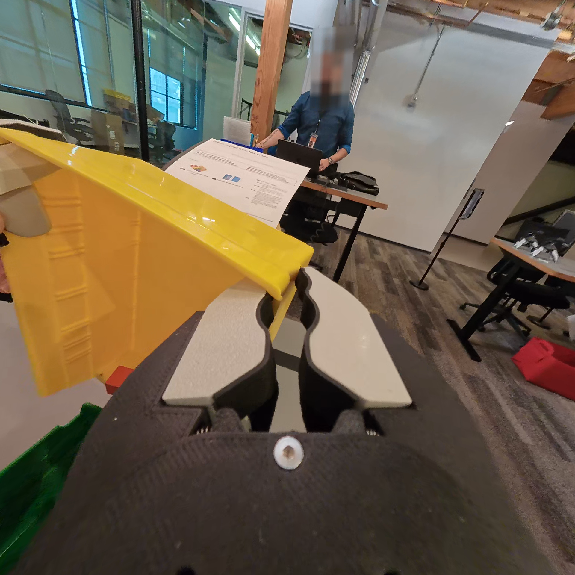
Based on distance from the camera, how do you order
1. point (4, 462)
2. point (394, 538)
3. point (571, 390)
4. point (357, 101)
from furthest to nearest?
point (357, 101)
point (571, 390)
point (4, 462)
point (394, 538)

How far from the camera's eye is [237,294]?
101 millimetres

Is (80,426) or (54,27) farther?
(54,27)

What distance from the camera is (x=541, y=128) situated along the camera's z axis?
4672 mm

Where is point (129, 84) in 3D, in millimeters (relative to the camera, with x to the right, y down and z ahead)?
(-3272, -4209, 4997)

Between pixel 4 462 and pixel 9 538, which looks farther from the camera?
pixel 4 462

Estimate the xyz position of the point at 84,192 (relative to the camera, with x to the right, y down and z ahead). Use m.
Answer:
(-0.159, -0.074, 0.190)

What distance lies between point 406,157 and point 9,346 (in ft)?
15.572

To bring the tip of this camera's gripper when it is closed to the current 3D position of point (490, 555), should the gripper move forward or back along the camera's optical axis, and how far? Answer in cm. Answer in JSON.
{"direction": "back", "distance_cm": 10.6}

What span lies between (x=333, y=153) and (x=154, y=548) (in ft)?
8.490

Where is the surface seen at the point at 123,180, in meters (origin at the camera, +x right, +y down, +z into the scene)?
(-0.093, -0.061, 0.137)

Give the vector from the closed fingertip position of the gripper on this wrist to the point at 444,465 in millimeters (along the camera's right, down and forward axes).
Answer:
(33, 48, -92)

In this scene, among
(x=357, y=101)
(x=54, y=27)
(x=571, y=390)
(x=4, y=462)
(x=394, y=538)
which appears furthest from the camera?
(x=54, y=27)

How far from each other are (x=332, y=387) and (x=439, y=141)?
4.893m

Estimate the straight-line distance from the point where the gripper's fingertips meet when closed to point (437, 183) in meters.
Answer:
4.854

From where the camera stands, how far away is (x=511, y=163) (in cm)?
496.0

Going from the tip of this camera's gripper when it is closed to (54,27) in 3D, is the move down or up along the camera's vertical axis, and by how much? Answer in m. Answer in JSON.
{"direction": "up", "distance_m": 4.220}

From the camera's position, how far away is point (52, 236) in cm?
18.8

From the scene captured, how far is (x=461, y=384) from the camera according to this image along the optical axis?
1712mm

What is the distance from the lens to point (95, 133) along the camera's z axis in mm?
4812

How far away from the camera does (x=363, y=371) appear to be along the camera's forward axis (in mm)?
71

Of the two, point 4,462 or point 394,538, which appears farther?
point 4,462

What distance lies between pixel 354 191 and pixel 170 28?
4.818 m

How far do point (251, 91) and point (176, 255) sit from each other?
449.2 centimetres

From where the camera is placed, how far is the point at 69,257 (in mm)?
203

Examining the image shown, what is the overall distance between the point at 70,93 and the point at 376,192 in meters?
5.919

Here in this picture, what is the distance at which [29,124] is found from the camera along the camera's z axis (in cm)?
16.2
